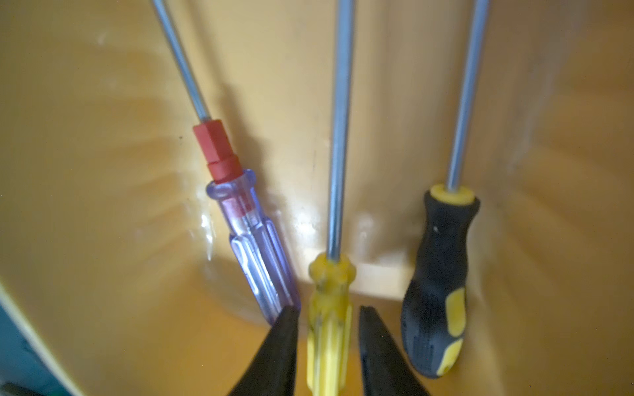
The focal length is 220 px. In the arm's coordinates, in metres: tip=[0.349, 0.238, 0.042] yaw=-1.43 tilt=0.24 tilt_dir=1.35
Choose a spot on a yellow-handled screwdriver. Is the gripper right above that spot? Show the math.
Yellow-handled screwdriver: at (434, 301)
Spot straight below the gripper: (320, 321)
Offset right in the picture: about 0.044 m
Offset up in the picture: about 0.014 m
Picture right, in the arm's axes = (cos(yaw), sin(yaw)) = (cos(-1.43), sin(-1.43)) = (0.140, -0.990)
Picture up, in the arm's axes = (-sin(yaw), cos(yaw)) = (0.990, 0.140)
Move = offset right * picture right + offset up * picture up = 0.044 * (0.140, -0.990) + 0.014 * (0.990, 0.140) = (0.020, -0.042) m
Target = tip + move = (0.349, 0.238) + (0.020, -0.042) = (0.369, 0.196) m
Distance to move = sqrt(0.020^2 + (-0.042)^2) = 0.047 m
Lined up (within 0.02 m)? 0.047 >= 0.02, so no
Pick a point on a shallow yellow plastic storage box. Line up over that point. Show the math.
Shallow yellow plastic storage box: at (128, 183)
Spot straight below the gripper: (320, 321)
Offset right in the picture: about -0.075 m
Offset up in the picture: about 0.054 m
Picture right, in the arm's axes = (cos(yaw), sin(yaw)) = (cos(-1.43), sin(-1.43)) = (0.140, -0.990)
Picture up, in the arm's axes = (-sin(yaw), cos(yaw)) = (0.990, 0.140)
Move = offset right * picture right + offset up * picture up = -0.075 * (0.140, -0.990) + 0.054 * (0.990, 0.140) = (0.043, 0.082) m
Target = tip + move = (0.349, 0.238) + (0.043, 0.082) = (0.392, 0.320) m
Distance to move = sqrt(0.043^2 + 0.082^2) = 0.093 m
Lined up before the move (within 0.02 m)? 0.093 >= 0.02, so no
